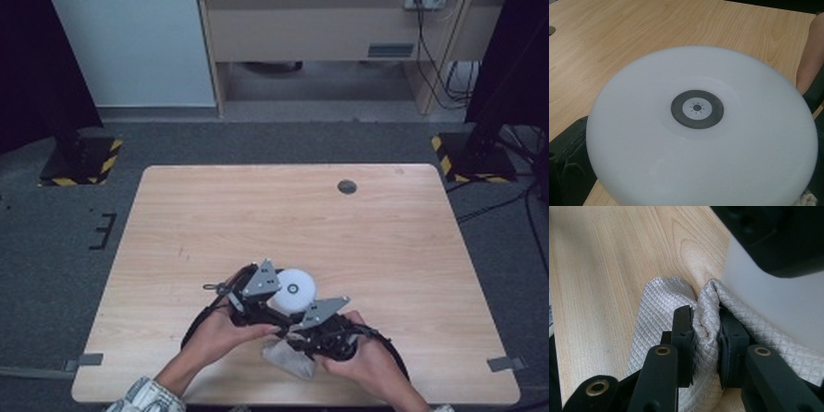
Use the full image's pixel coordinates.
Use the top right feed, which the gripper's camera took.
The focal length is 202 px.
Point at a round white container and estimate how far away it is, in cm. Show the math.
Pixel: (702, 135)
Edge pixels: (586, 134), (816, 134)
Apparent span = 816 − 586 = 230 px
True span ≈ 7.1 cm
Depth = focal length × true span ÷ apparent span = 202 × 7.1 ÷ 230 = 6.2 cm
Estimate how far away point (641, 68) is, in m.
0.08
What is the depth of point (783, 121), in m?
0.06
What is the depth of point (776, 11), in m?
0.38
